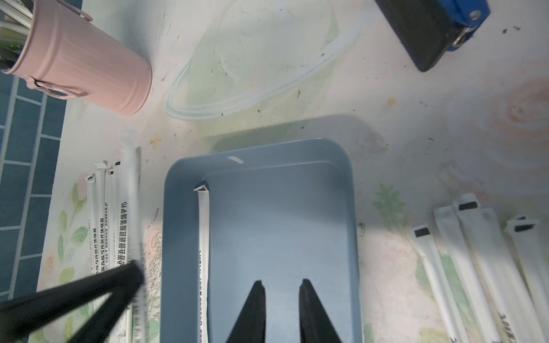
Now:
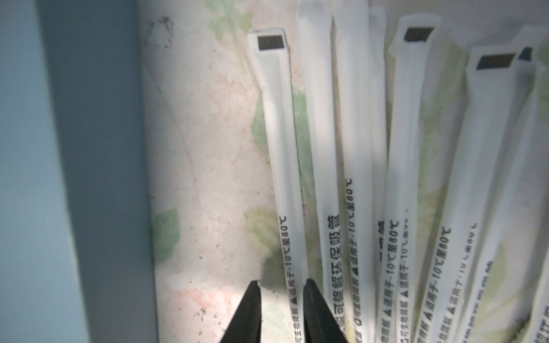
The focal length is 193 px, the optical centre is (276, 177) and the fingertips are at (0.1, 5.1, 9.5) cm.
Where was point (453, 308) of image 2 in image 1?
out of view
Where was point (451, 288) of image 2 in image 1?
out of view
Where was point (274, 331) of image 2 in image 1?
out of view
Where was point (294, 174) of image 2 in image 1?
[454, 305]
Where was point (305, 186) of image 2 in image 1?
[464, 315]
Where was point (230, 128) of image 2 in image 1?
[402, 275]
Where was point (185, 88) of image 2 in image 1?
[372, 254]
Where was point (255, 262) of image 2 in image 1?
out of view
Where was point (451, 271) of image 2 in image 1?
out of view
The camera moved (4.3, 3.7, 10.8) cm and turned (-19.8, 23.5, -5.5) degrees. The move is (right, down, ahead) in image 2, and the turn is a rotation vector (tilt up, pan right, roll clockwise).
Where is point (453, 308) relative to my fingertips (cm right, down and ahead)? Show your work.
In image 1: out of view, so can't triangulate
Estimated depth ≈ 9.7 cm
Right of the camera ≈ 9.0 cm
Down from the camera ≈ 6.2 cm
Offset = (right, down, depth) − fingertips = (9.0, 6.2, 9.7) − (0.1, 5.1, 9.5) = (8.9, 1.1, 0.2) cm
Between the fingers? no
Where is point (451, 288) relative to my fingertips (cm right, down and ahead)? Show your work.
In image 1: out of view, so can't triangulate
Estimated depth ≈ 9.5 cm
Right of the camera ≈ 8.7 cm
Down from the camera ≈ 5.1 cm
Offset = (right, down, depth) − fingertips = (8.7, 5.1, 9.5) − (0.1, 5.1, 9.5) = (8.6, 0.0, 0.0) cm
Between the fingers? no
